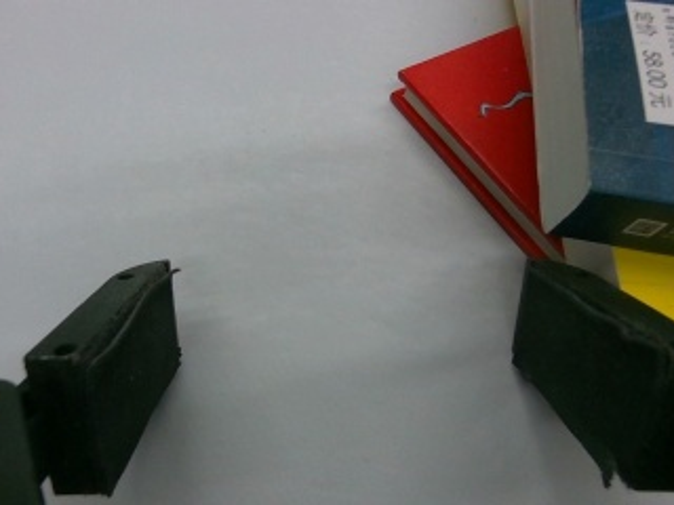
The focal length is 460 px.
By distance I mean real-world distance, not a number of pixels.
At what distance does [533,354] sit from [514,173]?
0.158 ft

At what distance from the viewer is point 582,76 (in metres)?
0.083

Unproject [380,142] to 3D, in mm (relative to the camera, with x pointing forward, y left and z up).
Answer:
(134, -12, 32)

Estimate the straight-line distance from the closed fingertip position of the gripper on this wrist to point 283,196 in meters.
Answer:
0.030

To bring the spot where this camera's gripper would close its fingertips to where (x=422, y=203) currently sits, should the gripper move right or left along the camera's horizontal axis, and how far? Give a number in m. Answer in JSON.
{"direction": "right", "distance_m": 0.019}

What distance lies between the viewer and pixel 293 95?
141 mm

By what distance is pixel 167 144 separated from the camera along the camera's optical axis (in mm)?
130

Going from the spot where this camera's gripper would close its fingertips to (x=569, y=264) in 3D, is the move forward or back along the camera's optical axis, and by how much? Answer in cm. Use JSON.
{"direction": "back", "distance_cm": 2.2}

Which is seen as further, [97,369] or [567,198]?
[567,198]

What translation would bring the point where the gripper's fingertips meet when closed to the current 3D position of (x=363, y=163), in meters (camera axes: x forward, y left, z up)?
(0.016, -0.004, 0.033)

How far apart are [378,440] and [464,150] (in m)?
0.074

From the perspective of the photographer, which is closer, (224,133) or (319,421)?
(319,421)

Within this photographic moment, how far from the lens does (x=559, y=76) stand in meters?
0.095

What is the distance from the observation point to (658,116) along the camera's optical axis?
0.079m

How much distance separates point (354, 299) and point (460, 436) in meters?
0.037

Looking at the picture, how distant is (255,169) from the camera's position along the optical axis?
0.127 meters

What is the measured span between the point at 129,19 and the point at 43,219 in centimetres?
8.4

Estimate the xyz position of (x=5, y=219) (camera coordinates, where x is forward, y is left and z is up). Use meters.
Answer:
(0.115, 0.087, 0.009)

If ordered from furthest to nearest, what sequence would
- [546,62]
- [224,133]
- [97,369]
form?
[224,133], [546,62], [97,369]

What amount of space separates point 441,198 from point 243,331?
0.063 m

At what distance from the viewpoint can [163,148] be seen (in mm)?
129

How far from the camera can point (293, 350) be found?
0.103 meters

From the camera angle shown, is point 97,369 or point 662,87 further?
point 662,87

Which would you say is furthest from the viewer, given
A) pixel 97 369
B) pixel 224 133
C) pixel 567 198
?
pixel 224 133

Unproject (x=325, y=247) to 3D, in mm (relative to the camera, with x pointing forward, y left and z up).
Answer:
(116, 3, 1)

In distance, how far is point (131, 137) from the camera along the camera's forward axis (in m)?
0.130

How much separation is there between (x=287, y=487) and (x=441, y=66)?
0.380ft
